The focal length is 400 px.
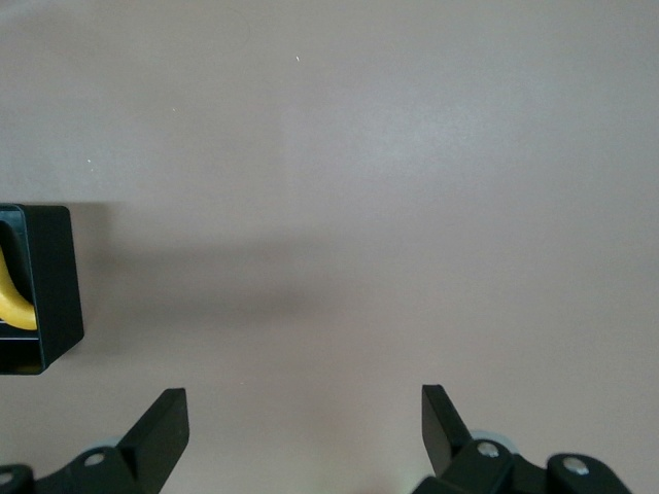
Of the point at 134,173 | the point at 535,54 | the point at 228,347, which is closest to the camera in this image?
the point at 535,54

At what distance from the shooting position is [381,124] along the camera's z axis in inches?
22.76

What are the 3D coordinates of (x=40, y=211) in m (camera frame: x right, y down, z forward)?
(-0.406, -0.052, 0.549)

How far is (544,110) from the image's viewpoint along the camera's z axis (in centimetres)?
56.5

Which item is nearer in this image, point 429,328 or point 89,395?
point 429,328

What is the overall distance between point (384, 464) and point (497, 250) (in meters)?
0.41

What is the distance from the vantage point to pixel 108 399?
67.6 centimetres

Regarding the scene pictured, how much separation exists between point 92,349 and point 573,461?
0.74 m

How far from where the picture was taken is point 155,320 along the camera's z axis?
0.65 metres

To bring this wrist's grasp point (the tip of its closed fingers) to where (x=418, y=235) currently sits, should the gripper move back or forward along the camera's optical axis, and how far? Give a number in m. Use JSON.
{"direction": "forward", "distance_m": 0.440}

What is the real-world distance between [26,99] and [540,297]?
0.84 meters

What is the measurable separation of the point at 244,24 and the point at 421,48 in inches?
9.99

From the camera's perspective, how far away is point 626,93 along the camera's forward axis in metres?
0.56

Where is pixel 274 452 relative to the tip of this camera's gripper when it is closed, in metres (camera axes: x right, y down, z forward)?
(-0.088, 0.290, 0.515)

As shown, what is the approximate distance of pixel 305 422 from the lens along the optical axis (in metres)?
0.67

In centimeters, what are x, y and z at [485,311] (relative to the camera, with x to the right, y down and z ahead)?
(23.9, 9.8, 61.9)

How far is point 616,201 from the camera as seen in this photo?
582mm

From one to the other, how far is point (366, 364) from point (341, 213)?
0.25m

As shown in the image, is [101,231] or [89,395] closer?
[101,231]

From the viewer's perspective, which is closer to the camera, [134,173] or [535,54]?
[535,54]

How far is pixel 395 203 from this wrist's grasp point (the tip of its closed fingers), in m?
0.46

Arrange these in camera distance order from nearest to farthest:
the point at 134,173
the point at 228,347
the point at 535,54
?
the point at 535,54 → the point at 134,173 → the point at 228,347

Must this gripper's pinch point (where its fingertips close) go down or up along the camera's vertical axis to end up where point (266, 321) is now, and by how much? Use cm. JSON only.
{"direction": "down", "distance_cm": 5.7}

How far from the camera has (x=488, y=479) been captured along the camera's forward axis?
0.309 feet

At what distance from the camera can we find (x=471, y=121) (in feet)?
1.88

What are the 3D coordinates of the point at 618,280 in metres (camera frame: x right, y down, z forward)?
(0.437, 0.049, 0.602)

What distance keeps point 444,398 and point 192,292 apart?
22.26 inches
